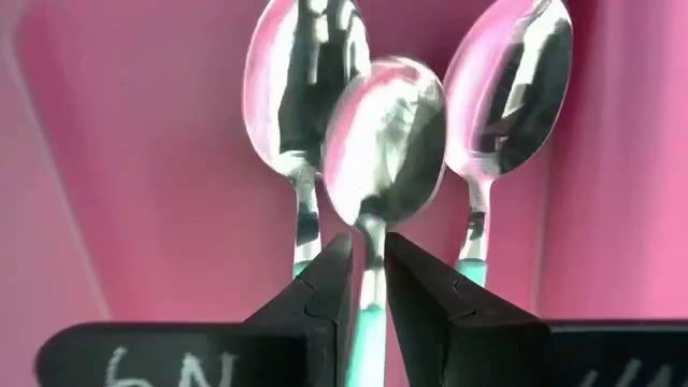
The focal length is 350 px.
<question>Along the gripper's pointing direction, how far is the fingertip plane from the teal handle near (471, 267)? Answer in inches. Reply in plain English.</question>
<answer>Along where the gripper points, the separation between its tips and the teal handle near (471, 267) is 0.3 in.</answer>
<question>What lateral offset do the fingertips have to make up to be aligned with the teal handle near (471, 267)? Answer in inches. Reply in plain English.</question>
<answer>Lining my fingers up with the teal handle near (471, 267) takes a sideways move of 1.3 in to the right.</answer>
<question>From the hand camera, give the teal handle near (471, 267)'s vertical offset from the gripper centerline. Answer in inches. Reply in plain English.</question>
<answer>In the gripper's frame, the teal handle near (471, 267) sits relative to its pointing line, up or down, at 0.4 in down.</answer>
